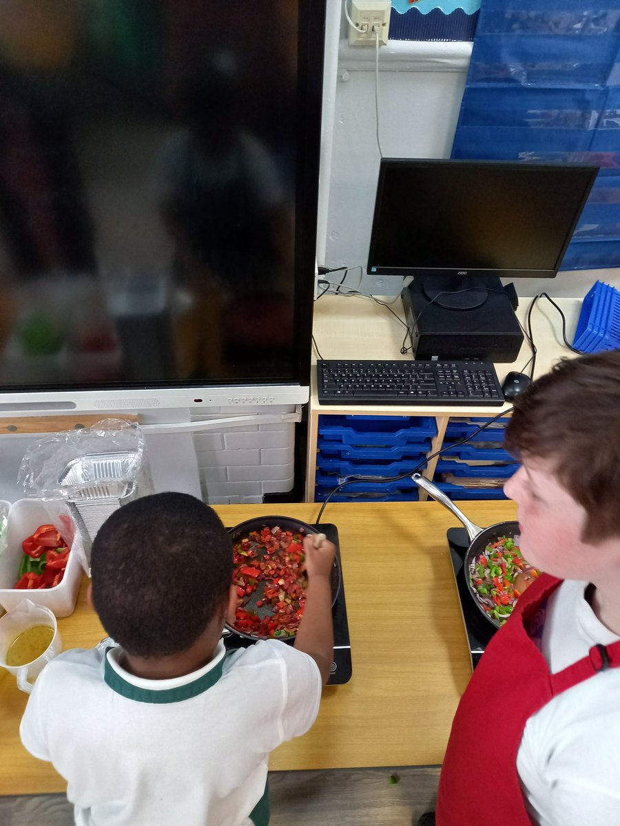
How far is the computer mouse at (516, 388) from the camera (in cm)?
121.2
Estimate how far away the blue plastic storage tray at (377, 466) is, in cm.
135.7
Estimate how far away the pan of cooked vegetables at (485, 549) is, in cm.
98.4
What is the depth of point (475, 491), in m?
1.444
